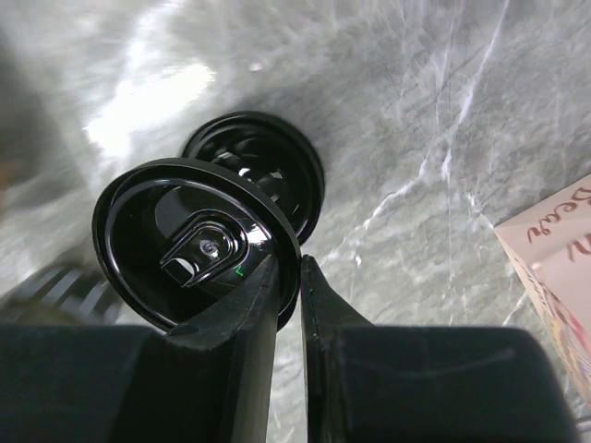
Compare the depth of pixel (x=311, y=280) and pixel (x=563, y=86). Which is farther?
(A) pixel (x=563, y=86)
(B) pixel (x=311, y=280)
A
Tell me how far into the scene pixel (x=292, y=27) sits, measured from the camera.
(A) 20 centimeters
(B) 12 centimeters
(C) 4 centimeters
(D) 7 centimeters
A
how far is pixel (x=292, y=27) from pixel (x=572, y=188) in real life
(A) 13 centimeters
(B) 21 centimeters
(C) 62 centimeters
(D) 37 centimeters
B
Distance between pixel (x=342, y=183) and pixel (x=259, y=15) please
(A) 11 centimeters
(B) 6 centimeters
A
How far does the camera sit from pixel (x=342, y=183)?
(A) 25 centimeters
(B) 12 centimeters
A
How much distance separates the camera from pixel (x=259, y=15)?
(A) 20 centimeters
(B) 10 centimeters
A
